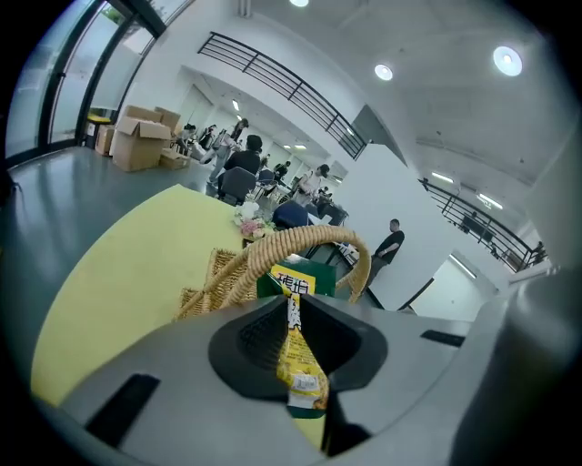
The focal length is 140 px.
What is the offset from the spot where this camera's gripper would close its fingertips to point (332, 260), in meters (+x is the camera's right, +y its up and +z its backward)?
(0.963, -0.691, -3.142)

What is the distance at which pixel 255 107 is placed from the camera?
330.9 cm

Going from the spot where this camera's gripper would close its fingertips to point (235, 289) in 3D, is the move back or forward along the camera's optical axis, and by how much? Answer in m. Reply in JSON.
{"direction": "back", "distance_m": 0.020}

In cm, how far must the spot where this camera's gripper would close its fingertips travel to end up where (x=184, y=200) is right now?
72.2

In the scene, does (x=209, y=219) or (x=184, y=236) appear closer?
(x=184, y=236)

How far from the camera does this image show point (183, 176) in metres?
2.259

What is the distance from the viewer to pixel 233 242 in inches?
21.83

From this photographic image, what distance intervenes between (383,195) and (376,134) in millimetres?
3298

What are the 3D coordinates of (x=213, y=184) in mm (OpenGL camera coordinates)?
(-1738, 1010, -2690)

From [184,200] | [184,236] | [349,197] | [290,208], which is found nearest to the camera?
[184,236]

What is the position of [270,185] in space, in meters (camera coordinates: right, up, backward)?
(-0.519, 1.061, -3.117)

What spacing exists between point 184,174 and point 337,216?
3.726 m

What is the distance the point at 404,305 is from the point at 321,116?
5395 mm

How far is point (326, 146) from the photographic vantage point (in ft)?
12.680

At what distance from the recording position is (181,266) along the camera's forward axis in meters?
0.324

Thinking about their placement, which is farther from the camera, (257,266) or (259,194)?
(259,194)

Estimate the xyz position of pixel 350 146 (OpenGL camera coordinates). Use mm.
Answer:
(2066, 2982, -4267)

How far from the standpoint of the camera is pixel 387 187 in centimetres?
311.0

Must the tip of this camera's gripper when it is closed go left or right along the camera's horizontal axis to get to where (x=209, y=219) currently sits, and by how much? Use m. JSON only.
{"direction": "left", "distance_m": 0.388}

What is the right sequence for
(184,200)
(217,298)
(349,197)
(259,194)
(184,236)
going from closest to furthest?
(217,298) → (184,236) → (184,200) → (259,194) → (349,197)

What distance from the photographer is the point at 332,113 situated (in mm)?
3444

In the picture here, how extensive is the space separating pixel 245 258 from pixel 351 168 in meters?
5.168

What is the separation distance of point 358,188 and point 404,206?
1492mm

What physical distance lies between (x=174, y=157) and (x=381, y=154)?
5313 millimetres

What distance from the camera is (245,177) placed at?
164.5 centimetres

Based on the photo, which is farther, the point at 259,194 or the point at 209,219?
the point at 259,194

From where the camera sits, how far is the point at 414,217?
2.442 m
